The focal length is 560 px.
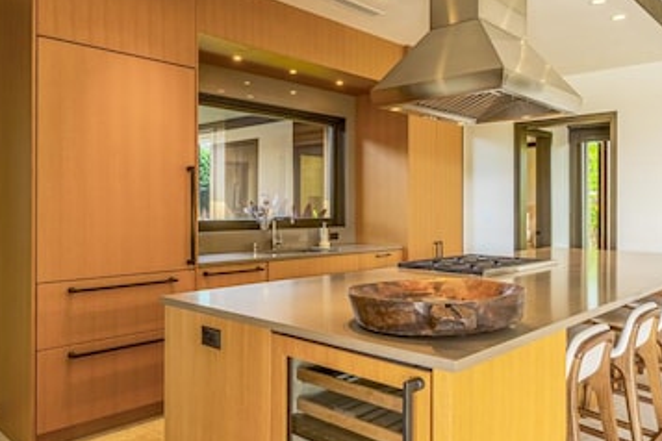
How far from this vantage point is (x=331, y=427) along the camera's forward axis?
1.60 m

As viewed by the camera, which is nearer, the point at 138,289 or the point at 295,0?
the point at 138,289

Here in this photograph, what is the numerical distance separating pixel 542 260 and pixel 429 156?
2.03m

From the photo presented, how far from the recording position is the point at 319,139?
5152mm

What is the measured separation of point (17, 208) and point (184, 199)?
33.2 inches

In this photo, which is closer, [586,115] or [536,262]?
[536,262]

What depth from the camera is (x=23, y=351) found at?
279 cm

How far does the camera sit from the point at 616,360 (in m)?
2.33

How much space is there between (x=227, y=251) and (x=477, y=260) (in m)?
1.99

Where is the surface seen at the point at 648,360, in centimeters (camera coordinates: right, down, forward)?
(150, 66, 261)

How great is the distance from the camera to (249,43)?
12.1 ft

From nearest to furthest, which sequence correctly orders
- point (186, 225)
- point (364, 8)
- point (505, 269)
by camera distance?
point (505, 269) < point (186, 225) < point (364, 8)

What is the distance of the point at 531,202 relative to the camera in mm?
6686

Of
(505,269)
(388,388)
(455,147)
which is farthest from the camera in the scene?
(455,147)

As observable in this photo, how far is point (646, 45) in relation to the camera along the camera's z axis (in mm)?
4685

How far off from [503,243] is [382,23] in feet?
10.3

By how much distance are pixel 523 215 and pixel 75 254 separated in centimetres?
486

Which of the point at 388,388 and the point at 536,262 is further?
the point at 536,262

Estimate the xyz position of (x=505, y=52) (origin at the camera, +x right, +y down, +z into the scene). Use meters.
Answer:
(0.83, -0.80, 2.62)

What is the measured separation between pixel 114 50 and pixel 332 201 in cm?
267

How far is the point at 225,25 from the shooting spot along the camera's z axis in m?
3.55

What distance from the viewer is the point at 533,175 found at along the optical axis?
262 inches

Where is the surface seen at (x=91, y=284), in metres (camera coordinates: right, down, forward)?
(-1.23, 0.33, 2.90)
